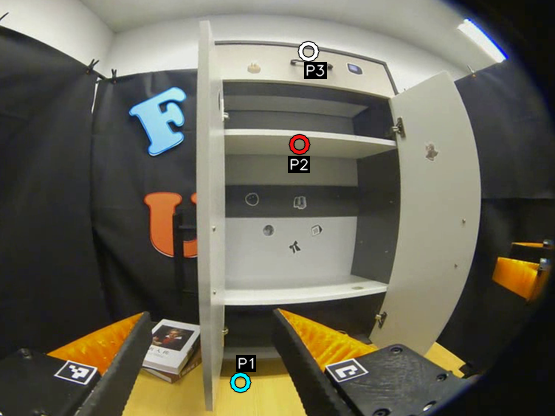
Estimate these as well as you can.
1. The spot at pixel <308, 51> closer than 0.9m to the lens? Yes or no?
yes
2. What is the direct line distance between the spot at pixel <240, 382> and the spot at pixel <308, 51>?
1.079m
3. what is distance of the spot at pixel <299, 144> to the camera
0.595m
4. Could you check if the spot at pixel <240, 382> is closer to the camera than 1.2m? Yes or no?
yes
